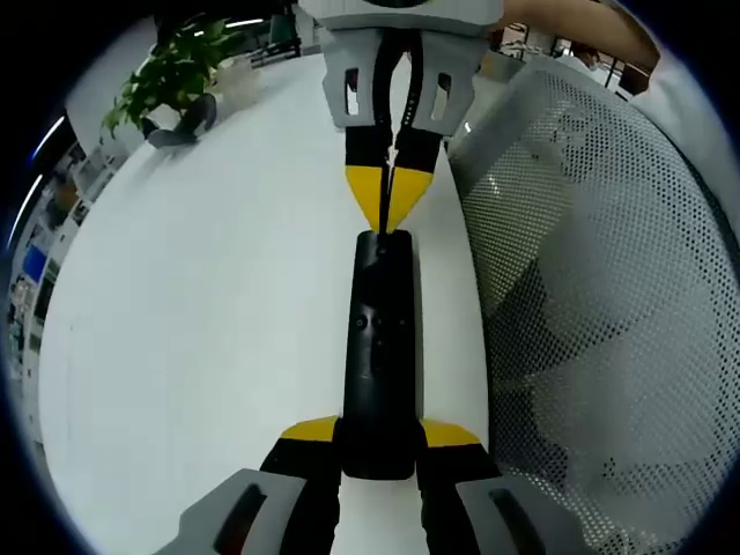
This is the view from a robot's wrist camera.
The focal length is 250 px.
Operator: Tell me: the point at 331,164 or the white table at 208,312, which is nearer the camera?
Robot: Depth-wise, of the point at 331,164 and the white table at 208,312, the nearer is the white table at 208,312.
Operator: Tell me: the point at 222,257 or the long black remote control at 378,347, which is nearer the camera?
Robot: Depth-wise, of the point at 222,257 and the long black remote control at 378,347, the nearer is the long black remote control at 378,347.
Operator: How far does the camera sit from the point at 204,460?
Robot: The scene depth at the point at 204,460 is 109 mm.
Operator: What distance is the point at 459,109 from the camera at?
Robot: In camera coordinates, the point at 459,109 has a depth of 99 mm.
Operator: Depth of the point at 260,380 from the viewer?
Robot: The distance between the lens and the point at 260,380 is 138 mm.
Operator: Length of the straight line joining the point at 414,303 and the long black remote control at 378,347?
Robot: Measured in 3D, the distance from the point at 414,303 to the long black remote control at 378,347 is 37 mm.
Operator: Depth to the point at 414,303, please.
Robot: The scene depth at the point at 414,303 is 145 mm.
